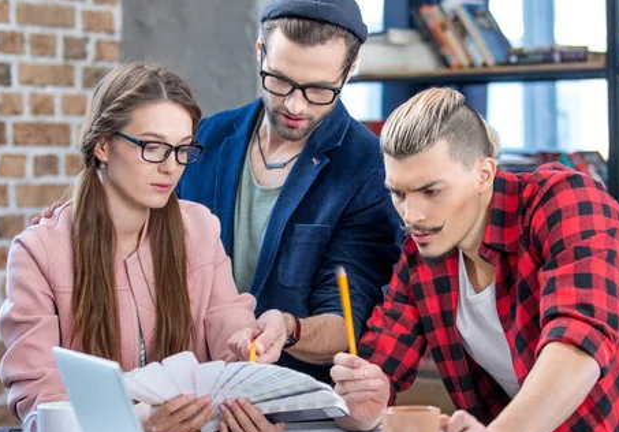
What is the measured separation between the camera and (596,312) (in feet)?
5.33

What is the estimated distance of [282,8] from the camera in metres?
2.24

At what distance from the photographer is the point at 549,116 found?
13.8 feet

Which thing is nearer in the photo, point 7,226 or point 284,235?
point 284,235

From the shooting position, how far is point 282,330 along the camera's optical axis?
2012 millimetres

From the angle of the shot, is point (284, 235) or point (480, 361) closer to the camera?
point (480, 361)

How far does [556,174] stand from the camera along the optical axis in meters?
1.81

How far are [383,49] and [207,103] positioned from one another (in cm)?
74

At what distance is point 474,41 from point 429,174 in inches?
85.7

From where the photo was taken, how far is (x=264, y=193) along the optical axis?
7.92 feet

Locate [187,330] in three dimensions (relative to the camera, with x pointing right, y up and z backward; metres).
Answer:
(-0.22, -0.21, -2.06)

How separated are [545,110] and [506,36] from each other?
0.38 meters

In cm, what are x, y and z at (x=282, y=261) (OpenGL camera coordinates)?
(-6, -10, -235)

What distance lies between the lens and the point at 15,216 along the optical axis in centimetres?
339

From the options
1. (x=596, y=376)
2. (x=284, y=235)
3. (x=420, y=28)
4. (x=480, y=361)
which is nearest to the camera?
(x=596, y=376)

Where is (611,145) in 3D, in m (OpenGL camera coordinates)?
(0.97, 0.23, -3.61)

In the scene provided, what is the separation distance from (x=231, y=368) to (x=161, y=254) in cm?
53

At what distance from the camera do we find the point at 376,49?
155 inches

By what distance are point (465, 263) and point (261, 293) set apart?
0.56 metres

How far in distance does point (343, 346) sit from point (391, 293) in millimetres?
253

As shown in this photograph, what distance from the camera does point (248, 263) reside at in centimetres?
240

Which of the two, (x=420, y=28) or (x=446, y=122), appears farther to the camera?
(x=420, y=28)

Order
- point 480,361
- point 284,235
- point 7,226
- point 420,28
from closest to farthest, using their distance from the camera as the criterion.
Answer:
point 480,361, point 284,235, point 7,226, point 420,28
